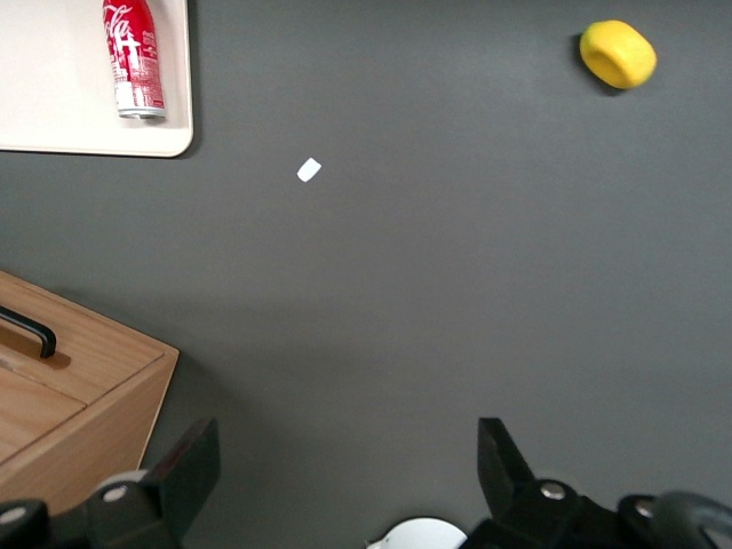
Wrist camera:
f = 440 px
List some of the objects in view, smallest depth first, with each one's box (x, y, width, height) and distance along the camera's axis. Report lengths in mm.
- wooden drawer box: [0, 271, 178, 243], 454 mm
- yellow lemon: [580, 19, 77, 70], 465 mm
- red coca-cola bottle: [103, 0, 63, 119], 491 mm
- white tray: [0, 0, 193, 157], 558 mm
- small white rectangle: [297, 158, 24, 24], 559 mm

